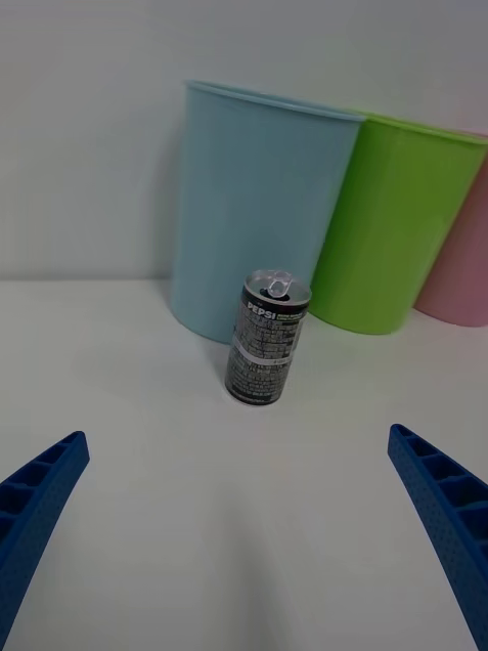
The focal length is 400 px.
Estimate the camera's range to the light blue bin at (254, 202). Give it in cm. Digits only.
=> 33.6
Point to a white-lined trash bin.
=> White-lined trash bin not found.
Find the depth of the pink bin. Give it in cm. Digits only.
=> 50.8
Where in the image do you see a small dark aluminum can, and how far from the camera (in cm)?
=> (266, 339), 30.3 cm
